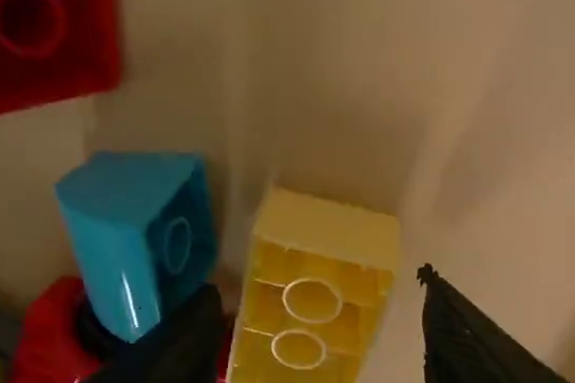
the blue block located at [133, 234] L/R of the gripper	left
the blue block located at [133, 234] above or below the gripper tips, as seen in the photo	above
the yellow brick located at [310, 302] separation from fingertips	3 mm
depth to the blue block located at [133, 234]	81 mm
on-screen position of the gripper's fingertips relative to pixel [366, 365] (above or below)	above
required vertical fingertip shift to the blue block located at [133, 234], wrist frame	up: 22 mm
